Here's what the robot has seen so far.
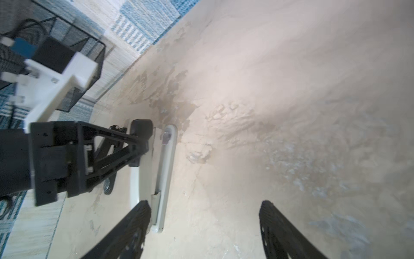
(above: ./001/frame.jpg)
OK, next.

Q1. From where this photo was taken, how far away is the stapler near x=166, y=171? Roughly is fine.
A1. about 9 in

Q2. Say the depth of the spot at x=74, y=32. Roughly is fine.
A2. about 17 in

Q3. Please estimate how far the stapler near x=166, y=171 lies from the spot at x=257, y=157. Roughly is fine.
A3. about 6 in

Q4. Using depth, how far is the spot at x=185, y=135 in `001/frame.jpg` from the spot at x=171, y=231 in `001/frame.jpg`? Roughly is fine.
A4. about 5 in

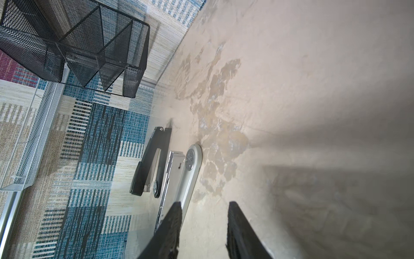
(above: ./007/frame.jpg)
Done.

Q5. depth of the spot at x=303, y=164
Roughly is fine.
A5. about 3 in

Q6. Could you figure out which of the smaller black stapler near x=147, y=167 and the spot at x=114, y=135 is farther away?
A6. the spot at x=114, y=135

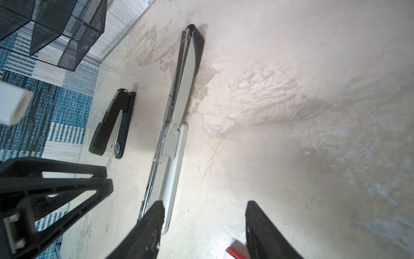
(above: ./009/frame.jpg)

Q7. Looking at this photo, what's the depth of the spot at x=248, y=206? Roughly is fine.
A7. about 4 in

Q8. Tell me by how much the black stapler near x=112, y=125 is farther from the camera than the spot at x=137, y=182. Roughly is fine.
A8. about 2 in

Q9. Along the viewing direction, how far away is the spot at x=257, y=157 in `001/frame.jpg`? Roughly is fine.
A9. about 6 in

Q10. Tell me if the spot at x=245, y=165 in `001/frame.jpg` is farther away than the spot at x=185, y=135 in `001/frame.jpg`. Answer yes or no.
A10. no

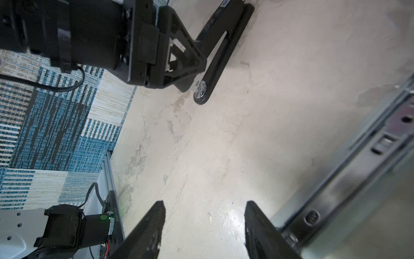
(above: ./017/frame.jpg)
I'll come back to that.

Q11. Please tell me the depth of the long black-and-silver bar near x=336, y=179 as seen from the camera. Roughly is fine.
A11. about 4 in

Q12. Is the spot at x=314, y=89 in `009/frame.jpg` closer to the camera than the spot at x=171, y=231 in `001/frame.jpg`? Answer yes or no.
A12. yes

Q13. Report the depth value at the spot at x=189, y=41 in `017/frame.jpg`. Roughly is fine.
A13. about 6 in

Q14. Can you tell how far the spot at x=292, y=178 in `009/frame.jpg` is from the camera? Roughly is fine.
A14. about 5 in

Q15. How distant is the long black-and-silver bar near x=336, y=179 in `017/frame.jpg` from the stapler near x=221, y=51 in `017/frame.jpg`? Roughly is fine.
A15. about 8 in

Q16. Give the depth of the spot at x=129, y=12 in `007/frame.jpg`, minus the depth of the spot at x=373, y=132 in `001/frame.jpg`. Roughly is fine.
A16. 11 in

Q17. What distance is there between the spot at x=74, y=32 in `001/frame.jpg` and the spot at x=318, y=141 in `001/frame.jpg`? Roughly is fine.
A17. about 25 in

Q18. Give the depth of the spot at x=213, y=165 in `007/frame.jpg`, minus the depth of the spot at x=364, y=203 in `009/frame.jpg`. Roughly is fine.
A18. 3 in

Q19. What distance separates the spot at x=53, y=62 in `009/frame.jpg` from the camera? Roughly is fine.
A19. about 23 in

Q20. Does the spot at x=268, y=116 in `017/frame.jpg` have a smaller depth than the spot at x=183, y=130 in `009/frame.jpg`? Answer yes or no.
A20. yes

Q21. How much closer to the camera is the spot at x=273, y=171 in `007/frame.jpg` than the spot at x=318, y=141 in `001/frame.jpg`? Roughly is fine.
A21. 1 in

